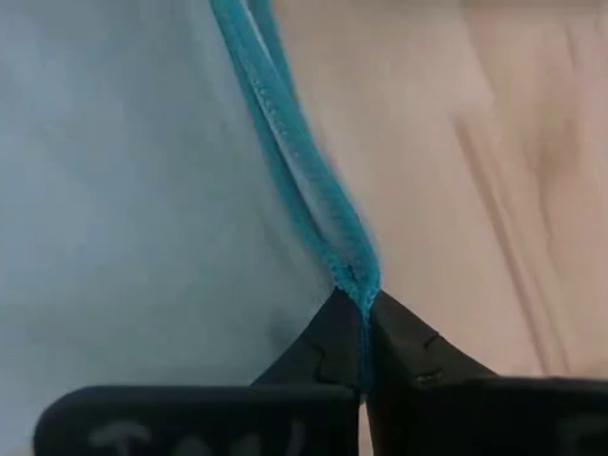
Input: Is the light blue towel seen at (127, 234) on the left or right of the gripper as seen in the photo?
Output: Left
